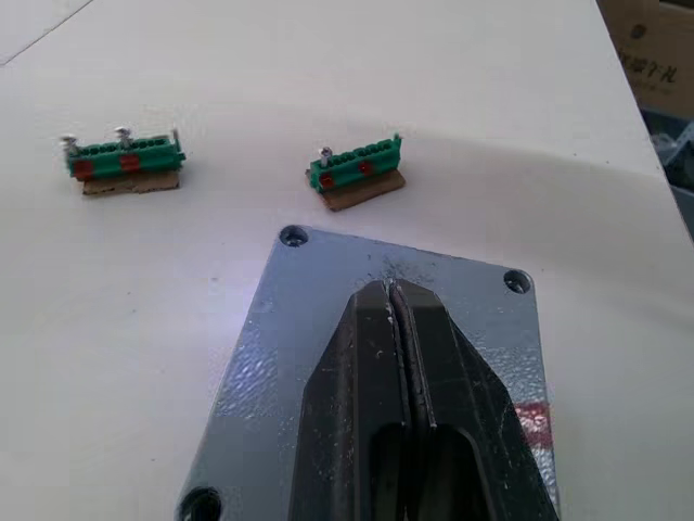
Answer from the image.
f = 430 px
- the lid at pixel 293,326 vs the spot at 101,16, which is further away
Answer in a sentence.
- When the lid at pixel 293,326 and the spot at 101,16 are compared by camera distance, the farther is the spot at 101,16.
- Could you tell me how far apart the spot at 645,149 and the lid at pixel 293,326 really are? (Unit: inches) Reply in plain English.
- Straight-line distance, the spot at 645,149 to the lid at pixel 293,326: 10.8 inches.
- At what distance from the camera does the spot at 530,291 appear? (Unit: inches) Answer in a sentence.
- From the lens, the spot at 530,291 is about 4.6 inches away.
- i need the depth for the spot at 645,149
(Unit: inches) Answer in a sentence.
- The distance from the camera to the spot at 645,149 is 10.5 inches.
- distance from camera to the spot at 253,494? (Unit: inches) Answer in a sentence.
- The distance between the lens and the spot at 253,494 is 3.1 inches.
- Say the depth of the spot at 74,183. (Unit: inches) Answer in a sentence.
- The range from the camera to the spot at 74,183 is 7.6 inches.
